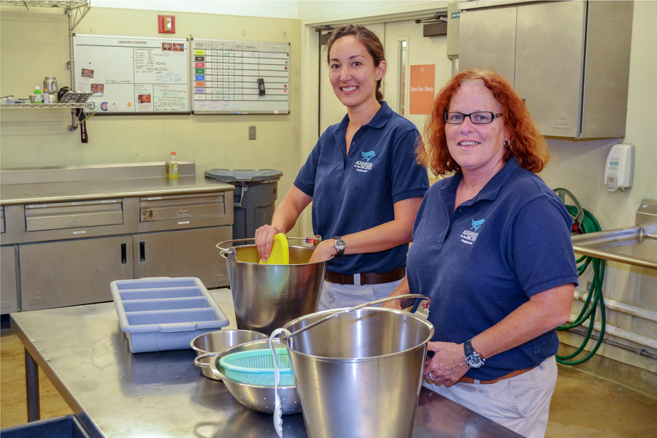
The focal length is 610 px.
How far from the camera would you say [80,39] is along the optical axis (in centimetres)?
438

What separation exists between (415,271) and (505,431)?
0.47 metres

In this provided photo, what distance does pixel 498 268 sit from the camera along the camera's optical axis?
1.34 meters

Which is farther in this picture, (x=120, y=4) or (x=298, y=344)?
(x=120, y=4)

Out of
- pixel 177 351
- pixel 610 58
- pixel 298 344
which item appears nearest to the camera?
pixel 298 344

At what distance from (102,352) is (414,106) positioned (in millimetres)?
3321

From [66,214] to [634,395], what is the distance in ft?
11.2

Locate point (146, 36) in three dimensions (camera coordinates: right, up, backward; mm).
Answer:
(-1381, 1387, -4652)

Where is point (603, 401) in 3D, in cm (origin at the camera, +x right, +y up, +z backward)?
(137, -91, -305)

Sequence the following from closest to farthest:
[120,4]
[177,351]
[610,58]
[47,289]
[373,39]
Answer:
[177,351]
[373,39]
[610,58]
[47,289]
[120,4]

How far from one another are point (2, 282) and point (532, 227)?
134 inches

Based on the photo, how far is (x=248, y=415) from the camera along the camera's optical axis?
4.02 feet

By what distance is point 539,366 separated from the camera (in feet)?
4.64

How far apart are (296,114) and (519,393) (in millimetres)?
4251

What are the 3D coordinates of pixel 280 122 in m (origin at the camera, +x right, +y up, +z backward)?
(-0.41, 0.84, -5.31)

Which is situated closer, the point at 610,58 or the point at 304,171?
the point at 304,171

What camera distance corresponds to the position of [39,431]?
1345 millimetres

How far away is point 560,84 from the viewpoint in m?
3.04

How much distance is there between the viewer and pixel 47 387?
3.16 meters

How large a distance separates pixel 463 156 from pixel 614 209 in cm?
220

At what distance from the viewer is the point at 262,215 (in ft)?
15.2

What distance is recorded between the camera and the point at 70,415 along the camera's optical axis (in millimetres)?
1337

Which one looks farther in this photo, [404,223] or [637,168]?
[637,168]
